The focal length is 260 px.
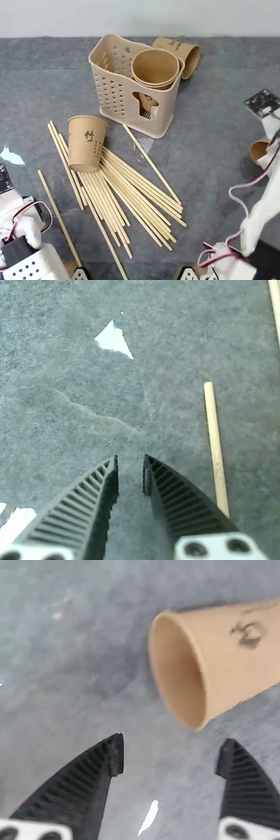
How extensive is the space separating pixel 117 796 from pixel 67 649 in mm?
132

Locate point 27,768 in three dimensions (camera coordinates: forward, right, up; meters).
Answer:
(0.208, -0.088, -0.054)

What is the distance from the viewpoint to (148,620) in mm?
195

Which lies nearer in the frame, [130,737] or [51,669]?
[51,669]

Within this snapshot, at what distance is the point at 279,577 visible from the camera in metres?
0.20

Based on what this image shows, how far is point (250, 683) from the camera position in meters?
0.14

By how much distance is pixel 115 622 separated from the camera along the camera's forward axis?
0.625 ft

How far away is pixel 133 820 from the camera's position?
0.802ft

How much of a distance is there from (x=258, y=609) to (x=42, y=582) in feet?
0.45

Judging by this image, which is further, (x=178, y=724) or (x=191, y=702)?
(x=178, y=724)

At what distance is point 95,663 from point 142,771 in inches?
4.05

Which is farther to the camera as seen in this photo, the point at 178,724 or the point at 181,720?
the point at 178,724

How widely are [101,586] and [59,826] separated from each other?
0.16 metres

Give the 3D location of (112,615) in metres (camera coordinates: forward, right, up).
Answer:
(0.189, -0.020, 0.060)

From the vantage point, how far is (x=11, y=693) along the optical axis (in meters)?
0.19

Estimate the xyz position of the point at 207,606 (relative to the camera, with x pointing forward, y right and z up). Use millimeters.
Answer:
(200, 51, 71)

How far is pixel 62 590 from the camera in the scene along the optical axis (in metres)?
0.18

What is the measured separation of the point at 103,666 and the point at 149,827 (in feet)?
0.52

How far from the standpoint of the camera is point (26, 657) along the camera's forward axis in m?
0.19

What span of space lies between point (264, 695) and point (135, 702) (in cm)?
11.7

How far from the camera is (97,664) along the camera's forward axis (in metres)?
0.20
